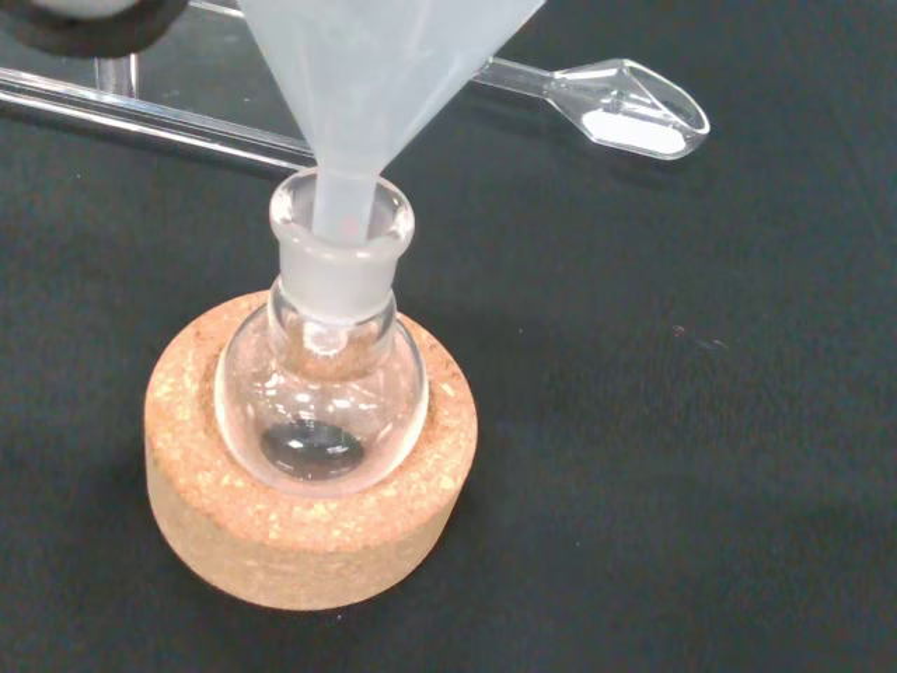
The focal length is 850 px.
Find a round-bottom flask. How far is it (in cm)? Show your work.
Pixel: (318, 377)
Opposite edges: (244, 323), (416, 348)
Span in the image = sqrt((416 - 244)**2 + (348 - 323)**2) = 174 px
True span ~ 4.0 cm
Distance from the camera = focal length * true span / span in the image = 850 * 4.0 / 174 = 19.5 cm
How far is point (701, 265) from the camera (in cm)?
32.9
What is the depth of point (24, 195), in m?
0.269
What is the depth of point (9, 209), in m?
0.263
